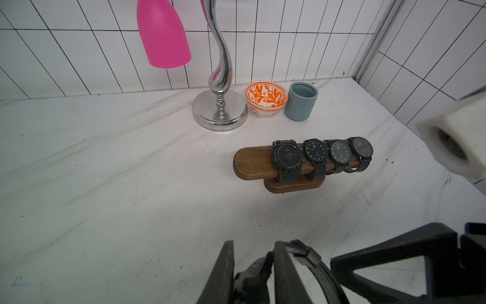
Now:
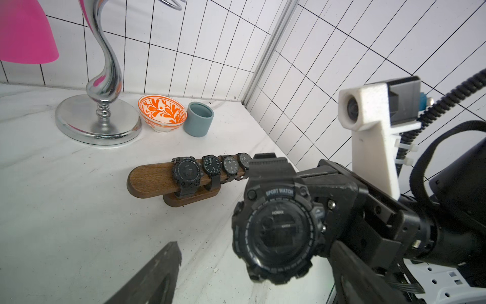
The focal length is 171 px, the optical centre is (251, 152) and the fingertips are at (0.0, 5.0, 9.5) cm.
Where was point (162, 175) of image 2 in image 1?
[263, 159]
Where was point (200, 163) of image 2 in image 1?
[301, 147]
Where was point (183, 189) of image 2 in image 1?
[283, 176]
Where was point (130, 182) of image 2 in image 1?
[235, 162]
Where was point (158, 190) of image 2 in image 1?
[258, 173]
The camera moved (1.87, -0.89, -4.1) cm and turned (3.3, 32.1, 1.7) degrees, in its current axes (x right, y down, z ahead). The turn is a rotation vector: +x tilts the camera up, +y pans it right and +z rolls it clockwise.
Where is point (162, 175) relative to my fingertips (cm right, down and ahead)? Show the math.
Same point in image 1: (263, 159)
Lens distortion: small
Corrected for the turn = (263, 159) rotated by (-3.3, -32.1, -1.7) degrees = (160, 172)
Shift in y = 172 - 175 = -3 px, too small to triangulate
Estimated depth: about 28.8 cm
Right of the camera: about -15.0 cm
Down from the camera: about 3.7 cm
Offset = (right, down, depth) - fingertips = (-15.0, 3.7, 28.8) - (0.0, 5.0, 9.5) = (-15.0, -1.3, 19.3) cm
Would closing now pinch that exact spot? no
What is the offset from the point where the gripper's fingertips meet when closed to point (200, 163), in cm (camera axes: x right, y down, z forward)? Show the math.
Same point in image 1: (301, 147)
Lens distortion: small
Corrected for the turn = (301, 147) rotated by (-3.3, -32.1, -1.7) degrees = (203, 157)
Shift in y = 157 - 163 = -6 px, too small to triangulate
Estimated depth: about 34.2 cm
Right of the camera: about -10.3 cm
Down from the camera: about 1.9 cm
Offset = (right, down, depth) - fingertips = (-10.3, 1.9, 34.2) - (0.0, 5.0, 9.5) = (-10.3, -3.1, 24.7) cm
Would closing now pinch that exact spot? no
